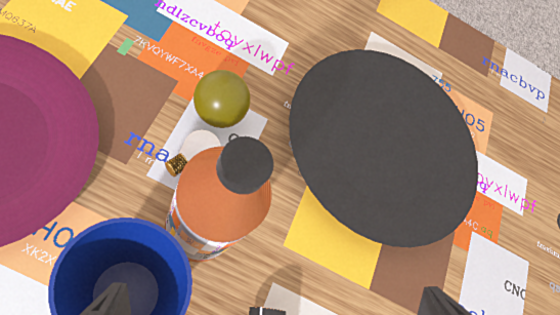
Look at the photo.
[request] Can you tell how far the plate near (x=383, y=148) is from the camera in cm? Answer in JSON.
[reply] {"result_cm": 45.7}
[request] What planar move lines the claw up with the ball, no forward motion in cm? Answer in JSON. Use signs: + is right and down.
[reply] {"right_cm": -3.5, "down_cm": -1.4}
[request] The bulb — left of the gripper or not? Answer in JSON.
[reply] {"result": true}
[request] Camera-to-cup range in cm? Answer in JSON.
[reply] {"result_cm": 34.4}
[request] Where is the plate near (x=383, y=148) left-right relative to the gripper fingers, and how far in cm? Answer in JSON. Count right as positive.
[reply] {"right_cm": 14.6}
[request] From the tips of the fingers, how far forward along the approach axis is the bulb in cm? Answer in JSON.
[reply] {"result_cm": 23.2}
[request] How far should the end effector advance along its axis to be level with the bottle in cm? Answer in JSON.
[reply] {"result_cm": 9.5}
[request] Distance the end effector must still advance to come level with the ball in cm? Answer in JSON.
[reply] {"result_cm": 25.2}
